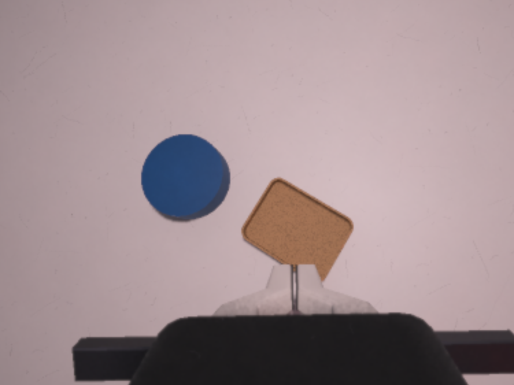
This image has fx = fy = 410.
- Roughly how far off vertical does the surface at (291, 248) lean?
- about 90 deg
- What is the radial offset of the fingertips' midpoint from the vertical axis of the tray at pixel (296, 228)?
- about 1.1 inches
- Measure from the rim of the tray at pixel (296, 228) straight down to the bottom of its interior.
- about 0.3 inches
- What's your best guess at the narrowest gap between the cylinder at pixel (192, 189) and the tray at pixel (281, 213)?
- about 1.0 inches
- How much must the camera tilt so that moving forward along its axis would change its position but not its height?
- about 76 deg
